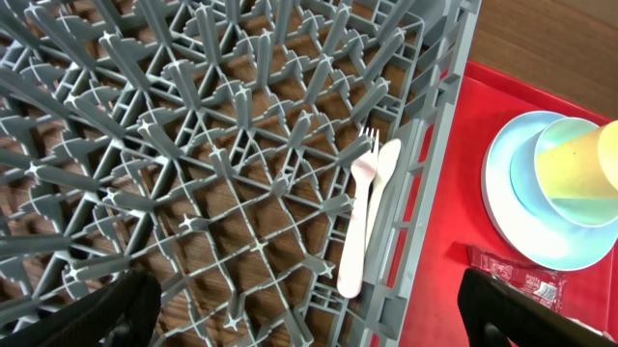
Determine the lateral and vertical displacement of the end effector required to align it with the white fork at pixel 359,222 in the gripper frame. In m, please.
Right 0.047 m / down 0.095 m

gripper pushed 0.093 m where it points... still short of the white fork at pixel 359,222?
Yes

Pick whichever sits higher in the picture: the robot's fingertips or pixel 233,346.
The robot's fingertips

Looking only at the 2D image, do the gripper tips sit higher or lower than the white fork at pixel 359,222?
Lower

